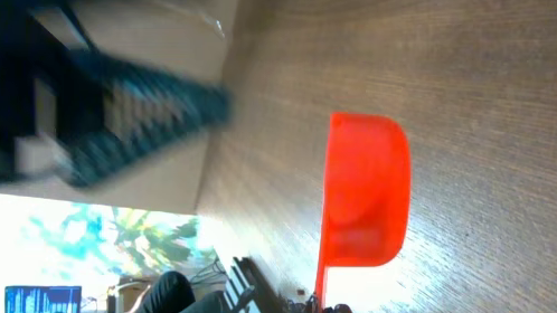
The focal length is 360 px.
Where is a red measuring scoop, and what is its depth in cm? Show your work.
Position in the image: (366, 207)
Edge pixels: (324, 209), (407, 216)
Span in the image = √((407 - 324)² + (216 - 209)²) = 83 px
True span ≈ 2.7 cm
Depth = focal length × true span / span in the image = 360 × 2.7 / 83 = 11.7 cm
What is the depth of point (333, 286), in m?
0.329
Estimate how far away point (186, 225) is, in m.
2.380
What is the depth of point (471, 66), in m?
0.232
